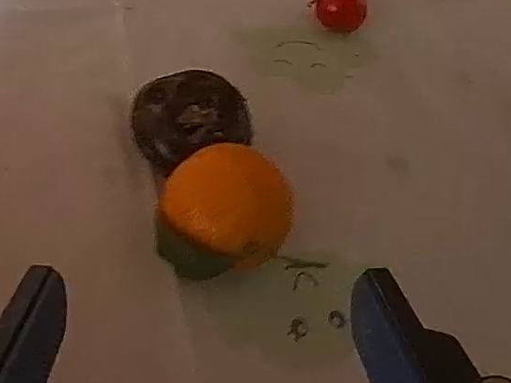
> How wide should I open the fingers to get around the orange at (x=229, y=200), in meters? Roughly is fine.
0.04m
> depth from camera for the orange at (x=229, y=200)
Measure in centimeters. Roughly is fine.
17cm
